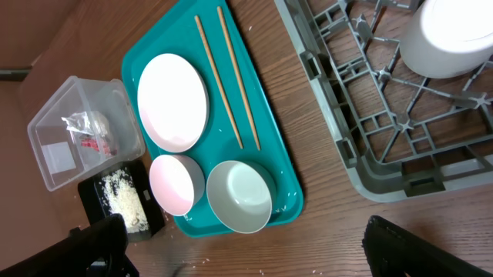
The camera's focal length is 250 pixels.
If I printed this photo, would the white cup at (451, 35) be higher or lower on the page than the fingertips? Higher.
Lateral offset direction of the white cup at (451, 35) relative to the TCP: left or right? Right.
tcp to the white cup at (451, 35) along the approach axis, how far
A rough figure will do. Roughly 12 centimeters.
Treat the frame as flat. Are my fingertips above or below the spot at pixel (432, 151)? Below.
